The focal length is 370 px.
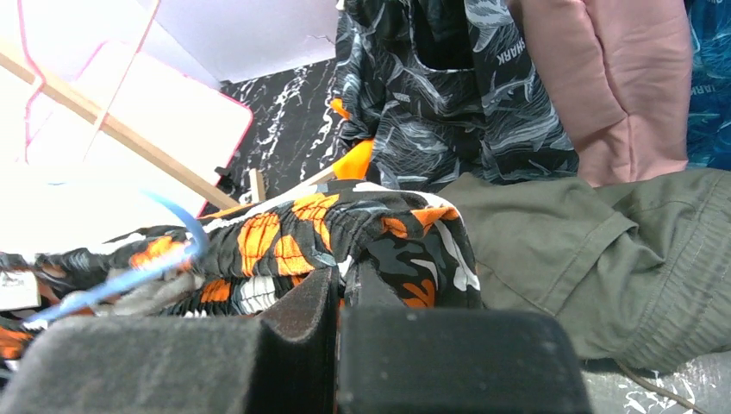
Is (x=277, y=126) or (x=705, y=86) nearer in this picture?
(x=705, y=86)

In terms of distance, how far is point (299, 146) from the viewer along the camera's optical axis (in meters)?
0.704

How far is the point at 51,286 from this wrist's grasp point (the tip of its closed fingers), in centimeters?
19.6

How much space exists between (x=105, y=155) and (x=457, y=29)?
0.654 metres

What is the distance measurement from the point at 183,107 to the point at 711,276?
2.566 feet

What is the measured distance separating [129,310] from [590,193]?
1.229 feet

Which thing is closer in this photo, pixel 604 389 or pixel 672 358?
pixel 672 358

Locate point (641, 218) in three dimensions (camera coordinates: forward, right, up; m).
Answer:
(0.312, 0.233, -0.007)

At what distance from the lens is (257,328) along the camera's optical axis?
0.118 feet

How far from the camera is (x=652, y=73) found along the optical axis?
28.5cm

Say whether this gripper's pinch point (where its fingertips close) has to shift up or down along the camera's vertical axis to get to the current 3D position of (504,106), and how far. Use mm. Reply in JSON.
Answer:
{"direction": "up", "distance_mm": 101}

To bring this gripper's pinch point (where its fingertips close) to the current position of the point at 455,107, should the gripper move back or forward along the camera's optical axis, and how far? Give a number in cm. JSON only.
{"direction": "forward", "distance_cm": 18.2}

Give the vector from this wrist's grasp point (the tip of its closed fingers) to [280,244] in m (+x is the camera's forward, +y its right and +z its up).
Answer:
(0.008, -0.028, 0.003)

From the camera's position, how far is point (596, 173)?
39.5cm

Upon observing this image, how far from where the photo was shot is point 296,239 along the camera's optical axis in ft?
0.499

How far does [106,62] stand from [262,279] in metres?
0.735

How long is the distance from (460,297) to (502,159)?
0.215 metres

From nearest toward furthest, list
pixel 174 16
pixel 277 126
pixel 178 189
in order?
pixel 178 189 → pixel 277 126 → pixel 174 16

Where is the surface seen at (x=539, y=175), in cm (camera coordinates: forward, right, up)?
(38.1, 17.7, 3.6)

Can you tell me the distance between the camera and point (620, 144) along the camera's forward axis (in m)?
0.359

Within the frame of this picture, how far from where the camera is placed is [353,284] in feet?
0.330

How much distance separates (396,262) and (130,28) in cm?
93.6

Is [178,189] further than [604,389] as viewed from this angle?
Yes

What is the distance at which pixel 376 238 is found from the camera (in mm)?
144

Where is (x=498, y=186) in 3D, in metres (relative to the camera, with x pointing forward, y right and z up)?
(0.374, 0.133, 0.024)

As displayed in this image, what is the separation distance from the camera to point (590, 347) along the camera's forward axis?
31.8cm

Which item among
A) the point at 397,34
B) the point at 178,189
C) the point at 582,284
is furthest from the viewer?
the point at 178,189
